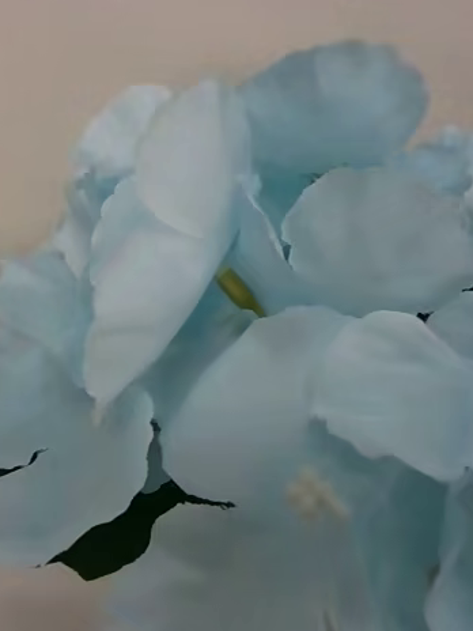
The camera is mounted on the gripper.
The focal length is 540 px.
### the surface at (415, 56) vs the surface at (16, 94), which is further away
the surface at (415, 56)

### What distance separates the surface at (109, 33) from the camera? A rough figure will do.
approx. 16 centimetres

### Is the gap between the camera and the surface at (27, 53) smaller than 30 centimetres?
yes

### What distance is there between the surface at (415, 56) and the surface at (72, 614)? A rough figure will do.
approx. 20 centimetres

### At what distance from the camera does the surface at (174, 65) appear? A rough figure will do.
approx. 16 centimetres

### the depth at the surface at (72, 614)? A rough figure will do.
approx. 15 centimetres

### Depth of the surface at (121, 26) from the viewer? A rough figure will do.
approx. 16 centimetres

